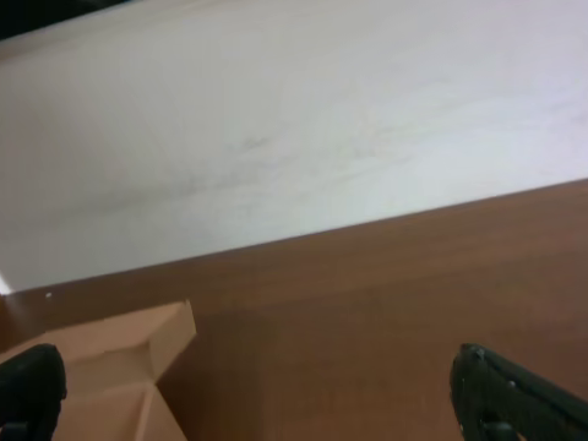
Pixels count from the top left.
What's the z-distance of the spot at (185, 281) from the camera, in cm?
Approximately 61.7 cm
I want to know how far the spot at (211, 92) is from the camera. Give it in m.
Approximately 0.538 m
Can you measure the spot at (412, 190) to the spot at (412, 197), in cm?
Approximately 1.3 cm
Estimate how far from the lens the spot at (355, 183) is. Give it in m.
Approximately 0.619 m
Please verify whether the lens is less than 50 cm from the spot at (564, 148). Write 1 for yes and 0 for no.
0
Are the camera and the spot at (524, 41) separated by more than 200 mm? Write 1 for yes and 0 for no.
1
